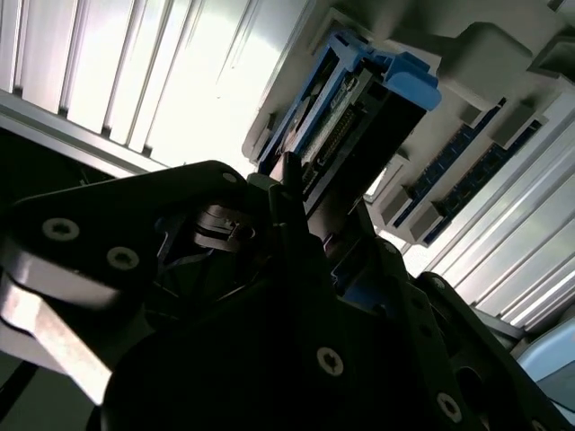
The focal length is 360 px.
Question: Could you tell me how far apart point x=118, y=151 and point x=163, y=249 really are?
Answer: approximately 28.0 centimetres

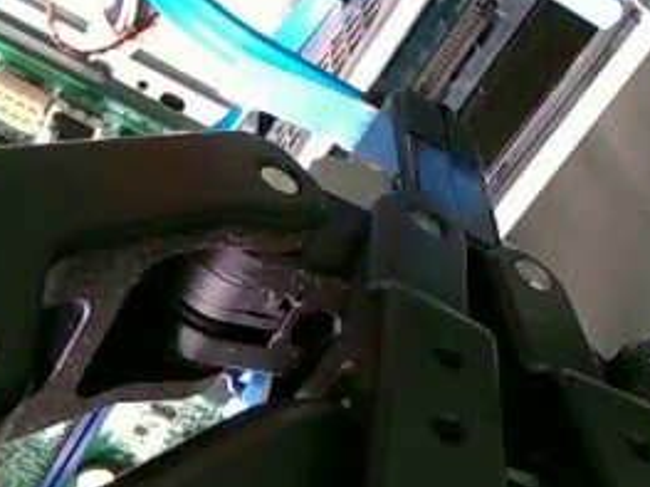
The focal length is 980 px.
Question: Could you tell me how far apart point x=327, y=43 and point x=369, y=245 really are?
Answer: approximately 12.2 centimetres

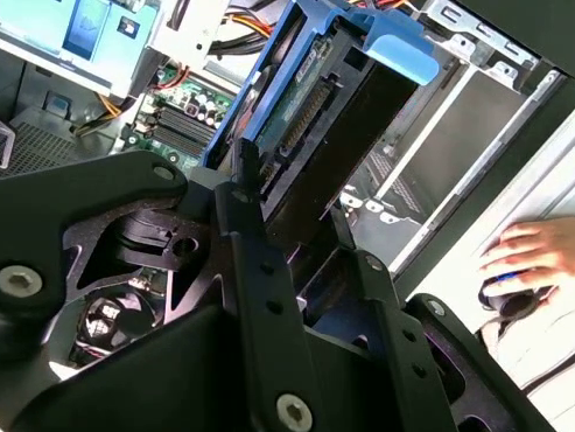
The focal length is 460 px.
Question: Could you tell me how far apart point x=256, y=168 and point x=488, y=62 really are?
Answer: approximately 22.6 centimetres

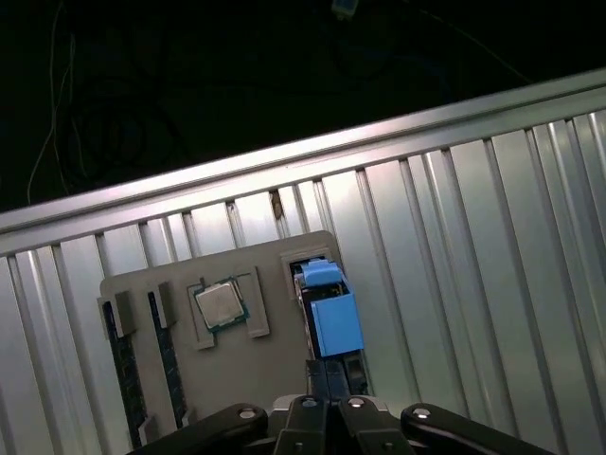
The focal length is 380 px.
Question: Could you tell me how far apart point x=578, y=117 and point x=258, y=136 really are?
Answer: approximately 90.8 centimetres

